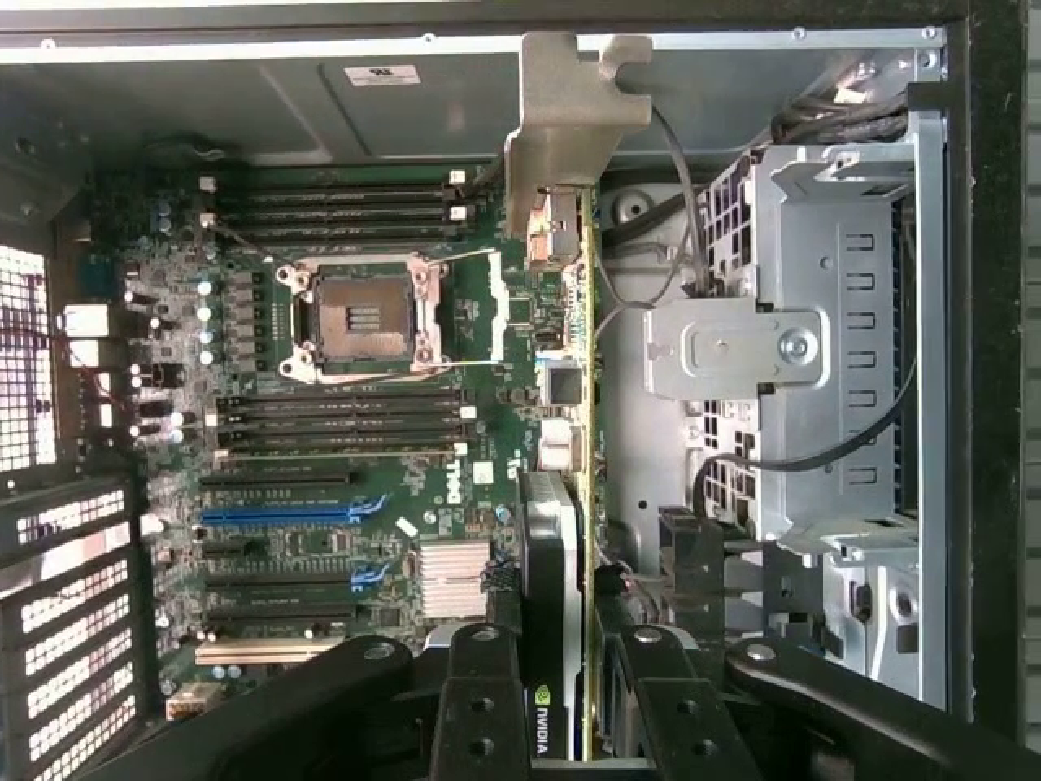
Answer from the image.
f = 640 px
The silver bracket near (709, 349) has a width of 49 mm.
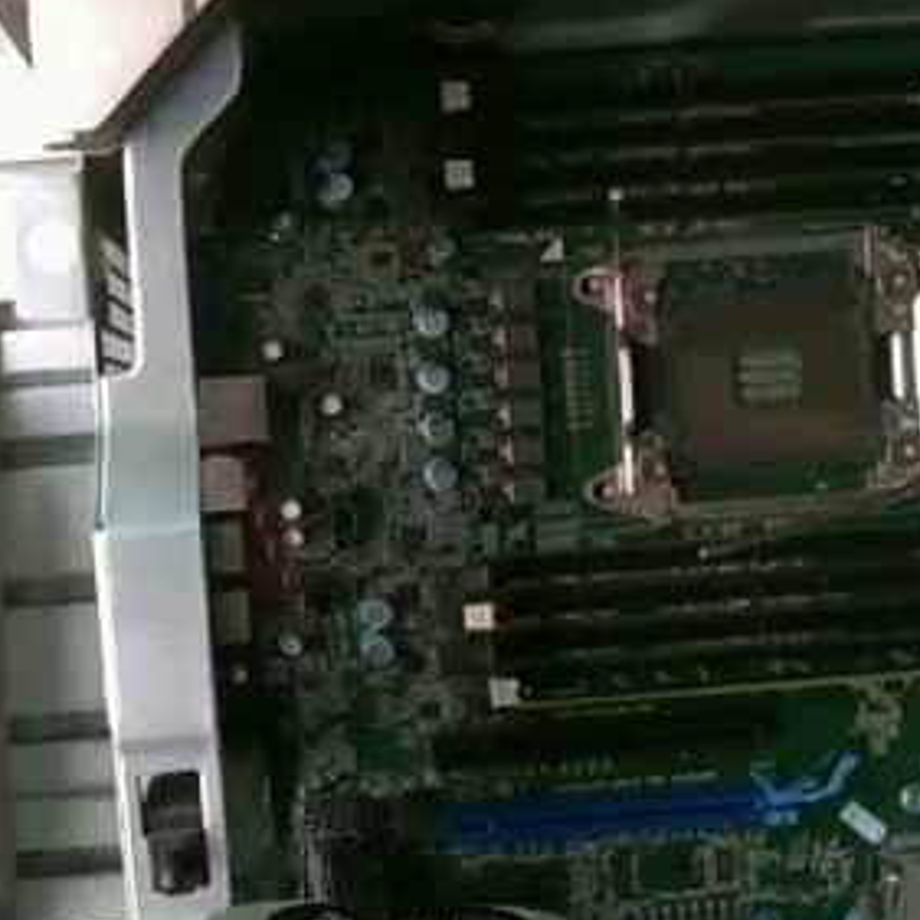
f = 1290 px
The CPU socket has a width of 81 mm.
